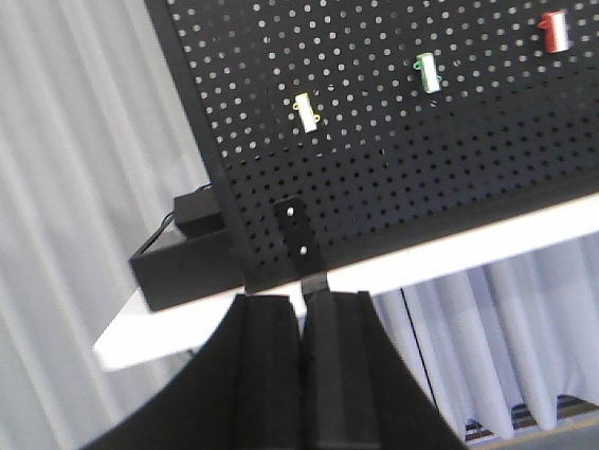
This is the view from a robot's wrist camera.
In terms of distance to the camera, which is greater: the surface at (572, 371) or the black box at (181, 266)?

the surface at (572, 371)

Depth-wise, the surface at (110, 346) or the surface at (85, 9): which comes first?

the surface at (110, 346)

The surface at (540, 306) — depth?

roughly 4.2 ft

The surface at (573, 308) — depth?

roughly 4.2 ft

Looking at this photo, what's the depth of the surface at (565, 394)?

roughly 4.5 ft

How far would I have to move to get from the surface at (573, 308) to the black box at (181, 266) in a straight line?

roughly 3.4 ft

